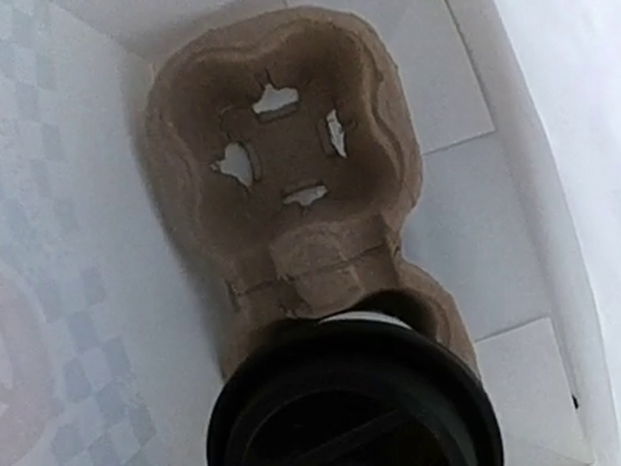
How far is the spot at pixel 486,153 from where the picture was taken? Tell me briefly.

24.7 centimetres or so.

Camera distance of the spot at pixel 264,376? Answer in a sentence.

It's 14.4 centimetres away.

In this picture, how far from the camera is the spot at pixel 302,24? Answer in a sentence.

That's 20.4 centimetres.

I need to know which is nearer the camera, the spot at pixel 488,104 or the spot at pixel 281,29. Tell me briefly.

The spot at pixel 281,29, I think.

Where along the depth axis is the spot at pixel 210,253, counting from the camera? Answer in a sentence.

The camera is 22.3 centimetres from the spot at pixel 210,253.

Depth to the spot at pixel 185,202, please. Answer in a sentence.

It's about 21.8 centimetres away.

